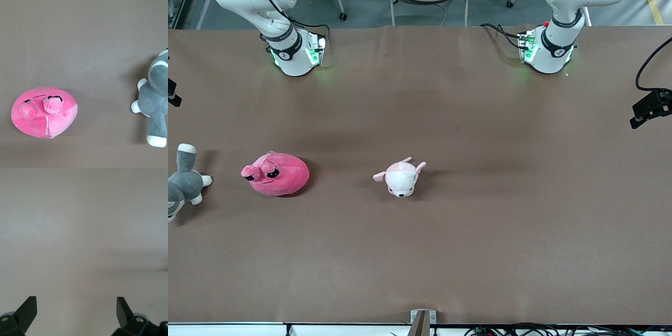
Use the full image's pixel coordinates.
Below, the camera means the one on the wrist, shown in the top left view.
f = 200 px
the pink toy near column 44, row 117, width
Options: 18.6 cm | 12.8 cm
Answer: 18.6 cm
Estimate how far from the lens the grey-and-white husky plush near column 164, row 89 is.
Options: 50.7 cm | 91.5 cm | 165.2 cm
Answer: 50.7 cm
